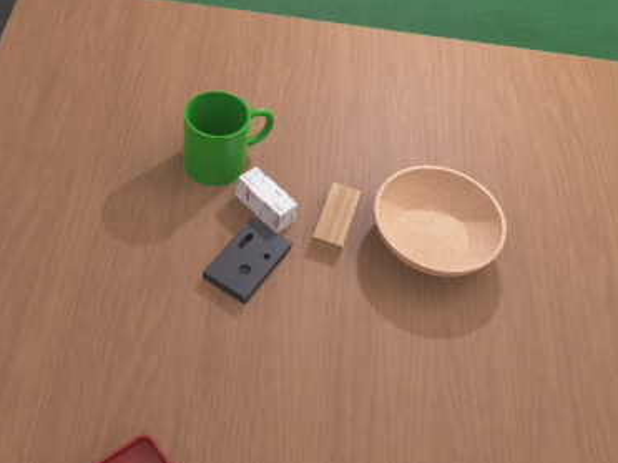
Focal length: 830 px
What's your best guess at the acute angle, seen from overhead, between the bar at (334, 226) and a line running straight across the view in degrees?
73

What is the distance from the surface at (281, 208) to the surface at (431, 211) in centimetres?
18.5

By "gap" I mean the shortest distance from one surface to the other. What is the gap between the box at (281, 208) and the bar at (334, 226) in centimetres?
2.7

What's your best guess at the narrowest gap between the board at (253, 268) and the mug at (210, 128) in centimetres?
6.4

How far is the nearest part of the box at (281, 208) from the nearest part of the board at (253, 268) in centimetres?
0.7

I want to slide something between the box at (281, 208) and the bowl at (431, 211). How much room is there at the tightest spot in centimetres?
8.5

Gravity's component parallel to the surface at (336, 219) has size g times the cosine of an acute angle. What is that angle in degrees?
90

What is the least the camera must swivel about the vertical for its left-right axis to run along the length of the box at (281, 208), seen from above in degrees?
46

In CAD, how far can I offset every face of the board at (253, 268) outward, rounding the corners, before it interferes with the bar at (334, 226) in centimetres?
2.4

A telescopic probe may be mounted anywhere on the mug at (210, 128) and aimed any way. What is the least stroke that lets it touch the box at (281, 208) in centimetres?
1.8

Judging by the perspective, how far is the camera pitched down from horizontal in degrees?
53

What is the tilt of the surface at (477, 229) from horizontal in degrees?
39

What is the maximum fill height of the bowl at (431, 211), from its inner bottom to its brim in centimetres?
3.6

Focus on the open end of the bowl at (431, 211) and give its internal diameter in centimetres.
14.1

